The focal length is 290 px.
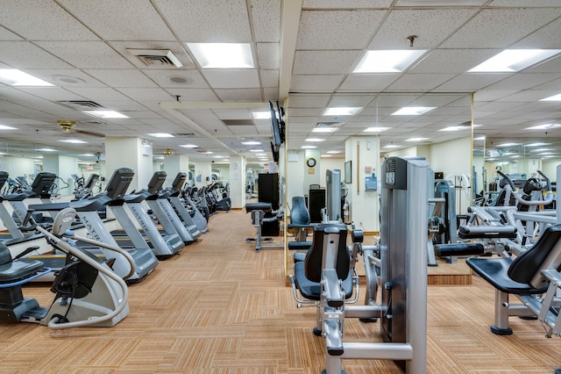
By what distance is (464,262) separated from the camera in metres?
4.62

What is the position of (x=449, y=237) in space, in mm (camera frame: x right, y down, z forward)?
(2919, 872, 5090)

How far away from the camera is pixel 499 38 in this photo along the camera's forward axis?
2.70 metres

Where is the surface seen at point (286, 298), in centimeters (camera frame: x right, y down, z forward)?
(7, 134, 352)

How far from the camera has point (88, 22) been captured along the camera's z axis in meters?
2.42

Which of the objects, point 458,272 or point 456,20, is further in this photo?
point 458,272

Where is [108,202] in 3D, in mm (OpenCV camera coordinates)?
(-2308, 206, 3941)

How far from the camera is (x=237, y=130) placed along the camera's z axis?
7.20 m

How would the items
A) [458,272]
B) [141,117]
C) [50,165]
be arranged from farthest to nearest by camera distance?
[50,165]
[141,117]
[458,272]

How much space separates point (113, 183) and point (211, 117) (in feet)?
8.29

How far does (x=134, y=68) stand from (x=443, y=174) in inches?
247

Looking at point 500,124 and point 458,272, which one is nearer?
point 458,272

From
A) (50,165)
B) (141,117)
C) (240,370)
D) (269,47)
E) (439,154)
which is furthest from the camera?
(50,165)

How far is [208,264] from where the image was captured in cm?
496

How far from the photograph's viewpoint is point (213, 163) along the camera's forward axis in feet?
73.0

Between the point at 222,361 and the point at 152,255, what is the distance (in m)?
2.77

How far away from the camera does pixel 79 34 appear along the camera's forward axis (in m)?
2.61

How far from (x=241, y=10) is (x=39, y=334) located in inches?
132

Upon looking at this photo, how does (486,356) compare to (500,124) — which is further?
(500,124)

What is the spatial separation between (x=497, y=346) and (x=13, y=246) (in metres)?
6.80

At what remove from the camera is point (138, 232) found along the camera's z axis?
4785mm

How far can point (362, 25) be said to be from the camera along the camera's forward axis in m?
2.45

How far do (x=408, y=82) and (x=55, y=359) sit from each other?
15.5ft
